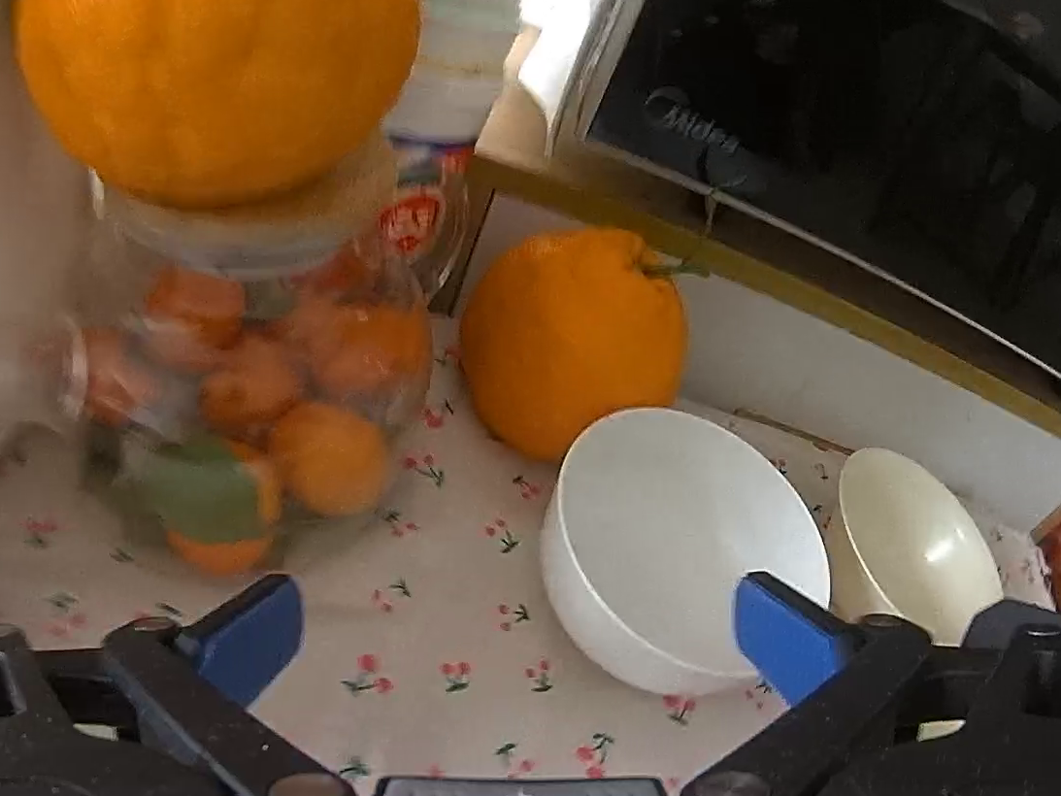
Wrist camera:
I need the width of the large orange near <574, 325>. Report lengths in cm. Tell me briefly. I'd say 8.6cm.
what depth is the black microwave near <930, 14> at
Report lengths in cm. Tell me briefly. It's roughly 19.6cm from the lens.
